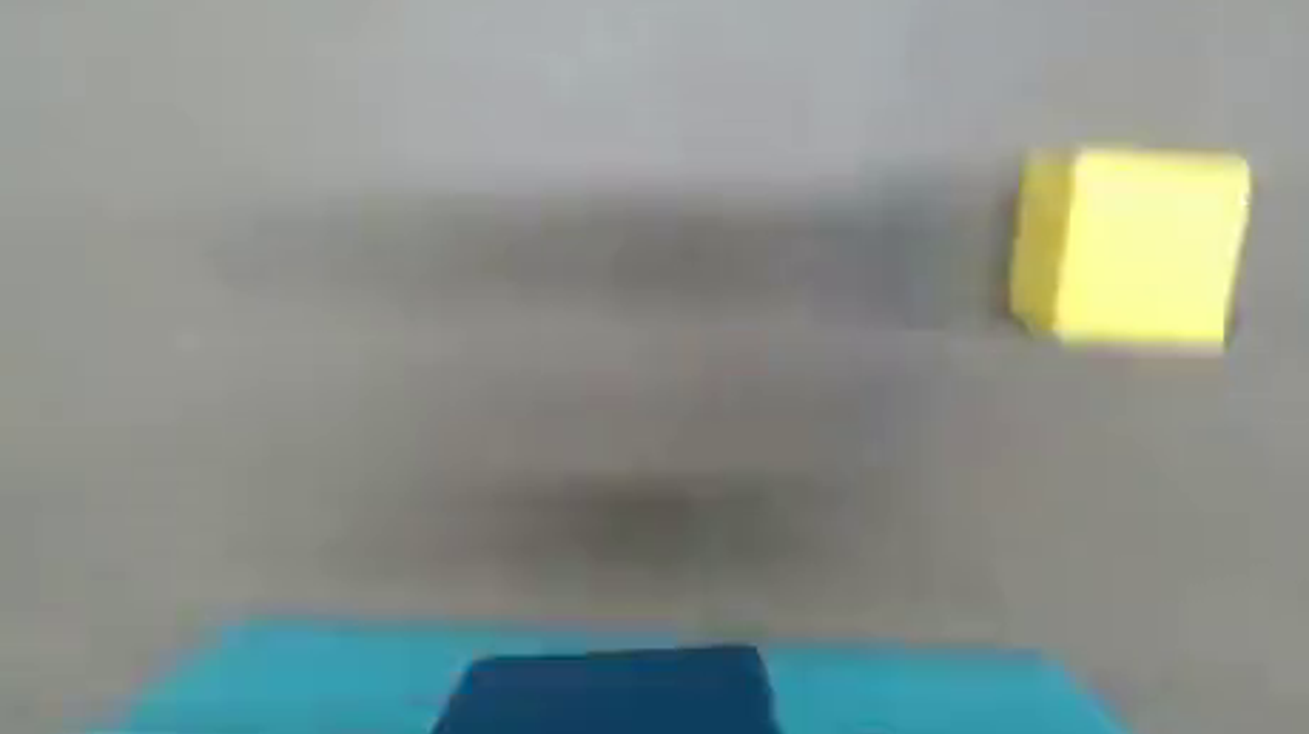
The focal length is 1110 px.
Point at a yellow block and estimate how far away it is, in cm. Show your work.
Position in the image: (1128, 234)
Endpoints: (1016, 240), (1237, 252)
Size in the image = sqrt((1237 - 1016)^2 + (252 - 240)^2) = 221 px
True size ≈ 6.2 cm
Depth = focal length * true size / size in the image = 1110 * 6.2 / 221 = 31.1 cm
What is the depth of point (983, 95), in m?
0.338
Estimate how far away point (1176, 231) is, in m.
0.305
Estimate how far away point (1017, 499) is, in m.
0.375
